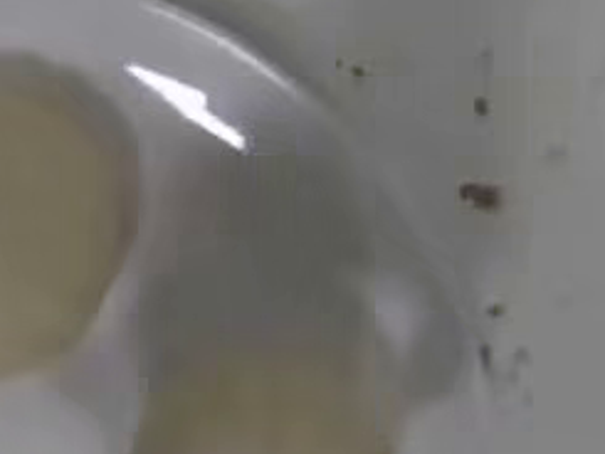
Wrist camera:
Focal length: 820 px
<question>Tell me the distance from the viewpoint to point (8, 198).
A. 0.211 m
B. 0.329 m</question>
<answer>A.</answer>
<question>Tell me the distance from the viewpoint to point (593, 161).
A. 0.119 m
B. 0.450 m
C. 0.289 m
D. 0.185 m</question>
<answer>C.</answer>
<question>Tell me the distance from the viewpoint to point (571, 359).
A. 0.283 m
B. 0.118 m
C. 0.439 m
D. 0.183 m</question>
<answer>A.</answer>
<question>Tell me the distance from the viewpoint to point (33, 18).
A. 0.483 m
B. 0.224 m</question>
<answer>B.</answer>
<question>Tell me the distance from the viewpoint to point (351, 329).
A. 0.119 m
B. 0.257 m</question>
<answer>B.</answer>
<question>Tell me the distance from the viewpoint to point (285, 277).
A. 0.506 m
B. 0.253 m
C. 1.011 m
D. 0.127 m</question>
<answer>B.</answer>
